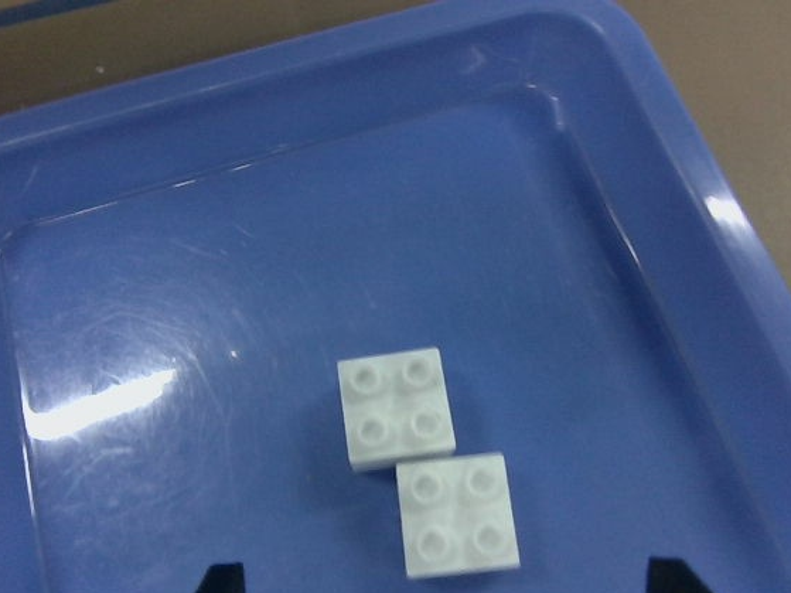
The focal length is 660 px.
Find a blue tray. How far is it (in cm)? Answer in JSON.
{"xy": [480, 180], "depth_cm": 24.8}
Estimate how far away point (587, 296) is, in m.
0.232
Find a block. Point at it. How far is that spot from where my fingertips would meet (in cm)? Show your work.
Where the fingertips would meet: at (441, 576), depth ≈ 16.0 cm
Block: at (454, 498), depth ≈ 19.1 cm
Forward = object depth − fingertip depth = 19.1 − 16.0 = 3.1 cm
Right of the fingertips ≈ 0.6 cm
Down from the fingertips ≈ -1.2 cm
Total distance = √(forward² + right² + down²) = √(3.1² + 0.6² + (-1.2)²) = 3.4 cm
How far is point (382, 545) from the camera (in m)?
0.205
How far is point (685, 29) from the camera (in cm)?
27.3
